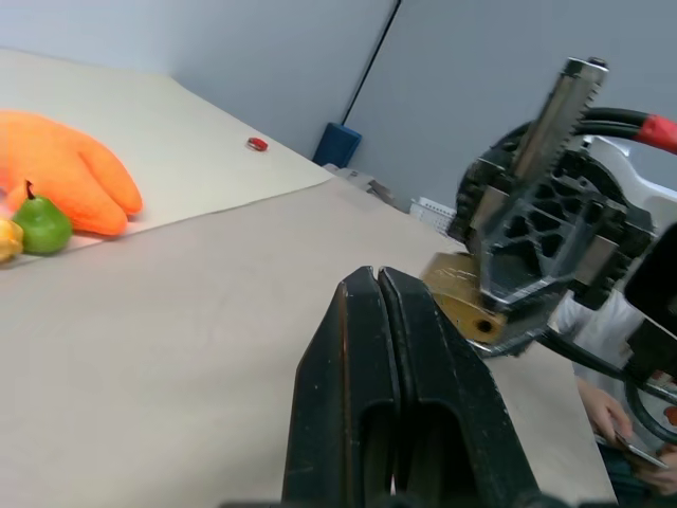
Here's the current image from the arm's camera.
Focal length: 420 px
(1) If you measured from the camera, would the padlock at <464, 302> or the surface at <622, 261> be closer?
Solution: Of the padlock at <464, 302> and the surface at <622, 261>, the camera is closer to the padlock at <464, 302>.
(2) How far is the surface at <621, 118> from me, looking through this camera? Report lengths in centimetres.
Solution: In camera coordinates, the surface at <621, 118> has a depth of 14.3cm.
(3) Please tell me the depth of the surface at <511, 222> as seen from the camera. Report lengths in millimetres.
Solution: The z-distance from the camera to the surface at <511, 222> is 116mm.
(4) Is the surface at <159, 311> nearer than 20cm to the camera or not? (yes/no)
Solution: no
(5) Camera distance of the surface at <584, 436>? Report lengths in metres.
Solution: The distance between the lens and the surface at <584, 436> is 0.338m.
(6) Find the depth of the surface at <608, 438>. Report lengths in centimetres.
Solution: In camera coordinates, the surface at <608, 438> has a depth of 83.2cm.
